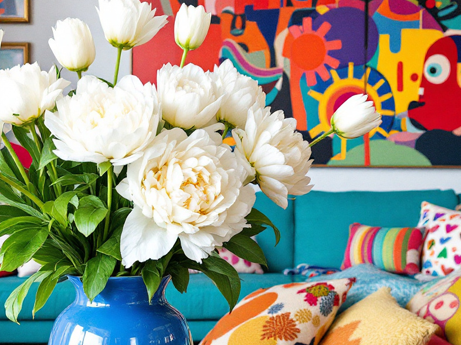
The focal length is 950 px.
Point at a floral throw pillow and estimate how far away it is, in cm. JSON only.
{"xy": [268, 338], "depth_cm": 258.6}
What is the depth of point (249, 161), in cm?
165.4
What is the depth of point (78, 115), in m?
1.587
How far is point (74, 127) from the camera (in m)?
1.586
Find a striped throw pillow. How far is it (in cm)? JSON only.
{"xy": [385, 248], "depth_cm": 364.6}
